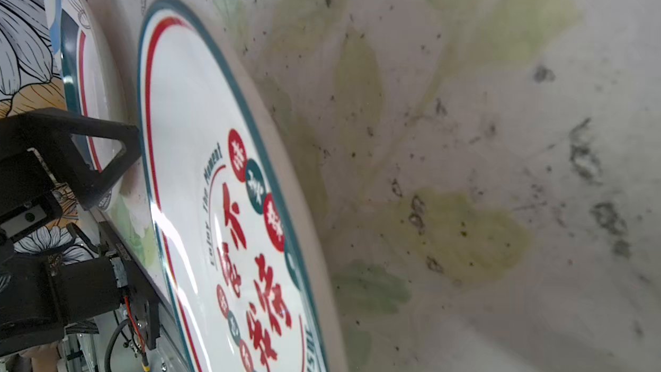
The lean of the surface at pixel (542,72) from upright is 90 degrees.
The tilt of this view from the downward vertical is 48 degrees.
